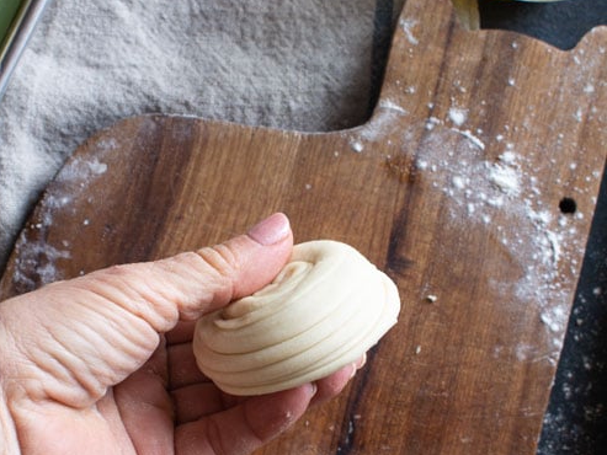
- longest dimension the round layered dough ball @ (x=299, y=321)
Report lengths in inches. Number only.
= 2.9
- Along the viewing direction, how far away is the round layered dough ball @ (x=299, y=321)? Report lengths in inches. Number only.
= 21.3
